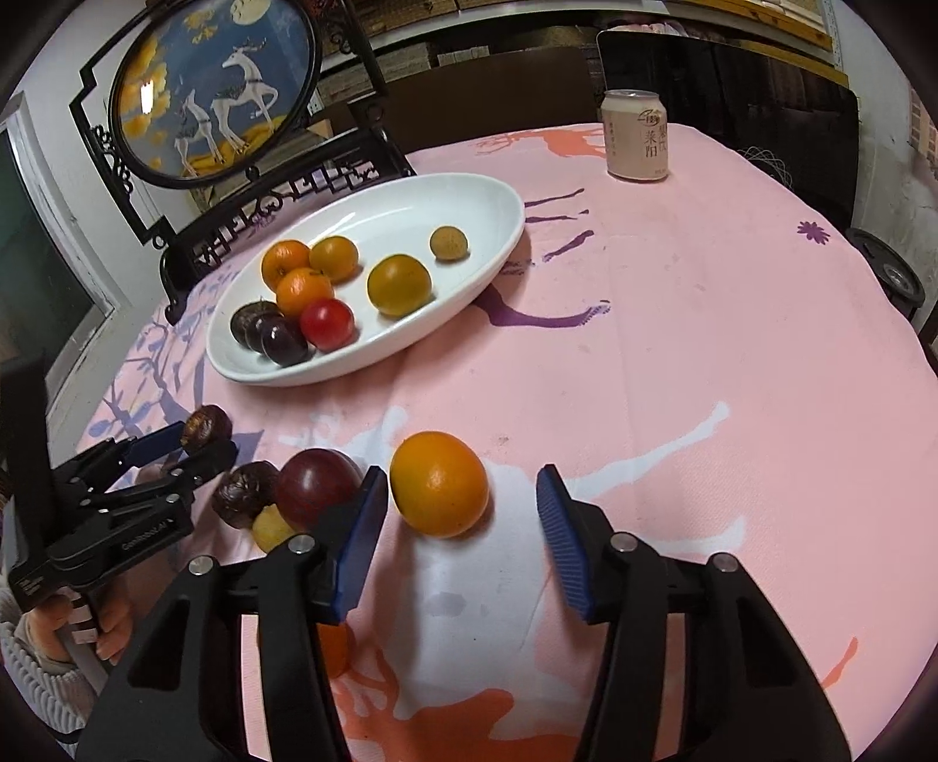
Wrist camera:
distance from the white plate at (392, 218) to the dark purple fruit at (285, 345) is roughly 7 in
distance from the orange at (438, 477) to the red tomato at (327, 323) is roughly 5 in
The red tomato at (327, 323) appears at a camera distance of 8 in.
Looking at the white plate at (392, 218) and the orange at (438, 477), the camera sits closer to the orange.
